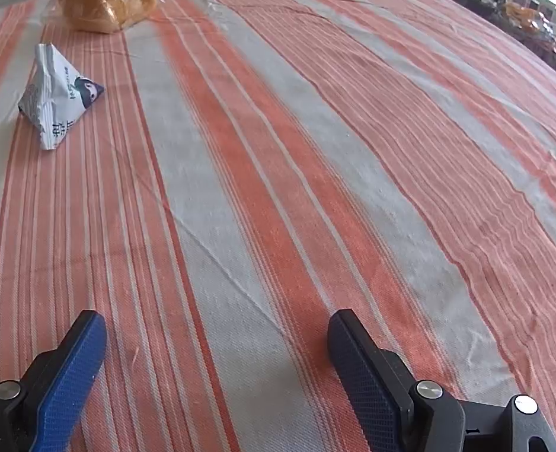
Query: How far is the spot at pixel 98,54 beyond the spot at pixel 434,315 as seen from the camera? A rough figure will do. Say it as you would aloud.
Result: eleven centimetres
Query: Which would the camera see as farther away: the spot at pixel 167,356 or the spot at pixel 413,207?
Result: the spot at pixel 413,207
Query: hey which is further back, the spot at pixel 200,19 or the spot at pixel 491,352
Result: the spot at pixel 200,19
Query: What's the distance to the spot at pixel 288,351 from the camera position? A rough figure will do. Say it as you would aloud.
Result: twelve centimetres
